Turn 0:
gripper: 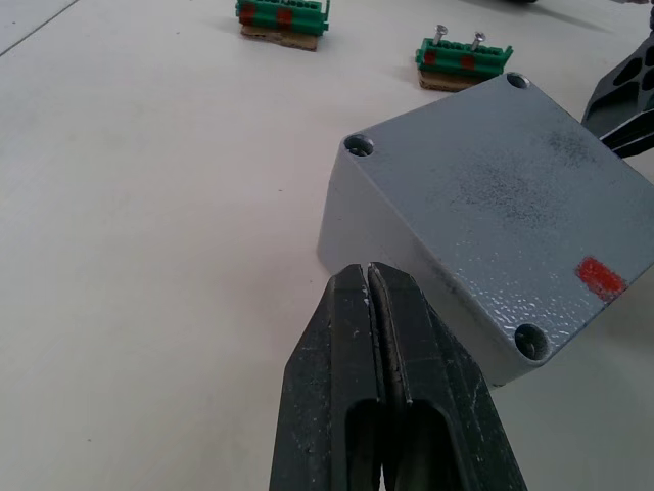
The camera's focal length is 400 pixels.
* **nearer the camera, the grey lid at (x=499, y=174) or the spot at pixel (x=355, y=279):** the spot at pixel (x=355, y=279)
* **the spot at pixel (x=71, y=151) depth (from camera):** 5.9 in
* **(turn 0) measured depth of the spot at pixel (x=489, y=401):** 2.4 in
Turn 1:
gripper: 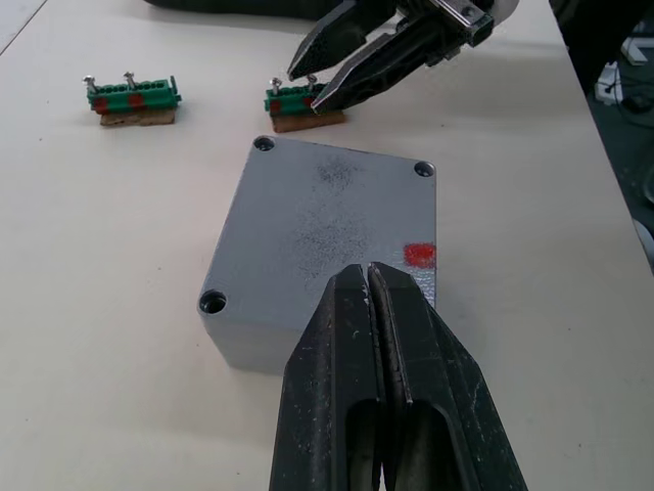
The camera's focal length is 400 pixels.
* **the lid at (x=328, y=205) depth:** 5.4 in
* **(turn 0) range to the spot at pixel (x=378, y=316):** 3.0 in
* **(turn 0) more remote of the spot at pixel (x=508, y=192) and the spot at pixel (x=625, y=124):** the spot at pixel (x=625, y=124)
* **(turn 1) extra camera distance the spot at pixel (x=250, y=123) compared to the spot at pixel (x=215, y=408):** 3.2 in
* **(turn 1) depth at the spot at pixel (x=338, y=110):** 8.5 in
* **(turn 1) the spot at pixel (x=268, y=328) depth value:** 4.4 in
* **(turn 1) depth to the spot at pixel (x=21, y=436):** 5.3 in
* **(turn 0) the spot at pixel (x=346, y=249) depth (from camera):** 4.6 in
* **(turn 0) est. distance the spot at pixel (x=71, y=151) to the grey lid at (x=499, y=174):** 5.9 in
